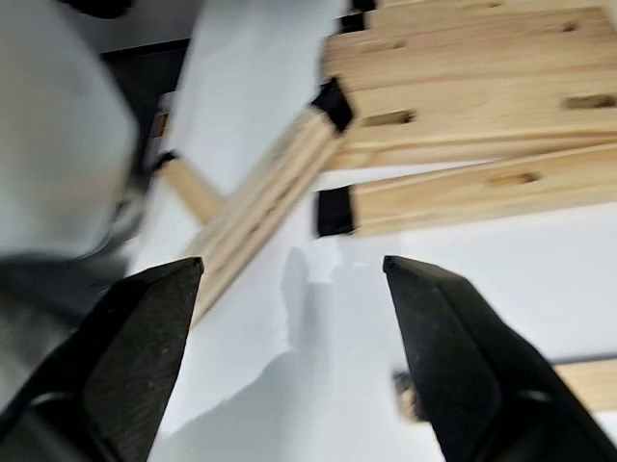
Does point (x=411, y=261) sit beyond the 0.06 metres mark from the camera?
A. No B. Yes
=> B
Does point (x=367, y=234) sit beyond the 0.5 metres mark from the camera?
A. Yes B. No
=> B
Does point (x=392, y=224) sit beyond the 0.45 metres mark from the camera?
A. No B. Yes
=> A
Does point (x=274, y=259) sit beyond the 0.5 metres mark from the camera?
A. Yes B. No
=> B
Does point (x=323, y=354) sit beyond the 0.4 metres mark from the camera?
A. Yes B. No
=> B
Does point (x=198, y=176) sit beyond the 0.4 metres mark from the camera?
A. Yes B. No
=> B
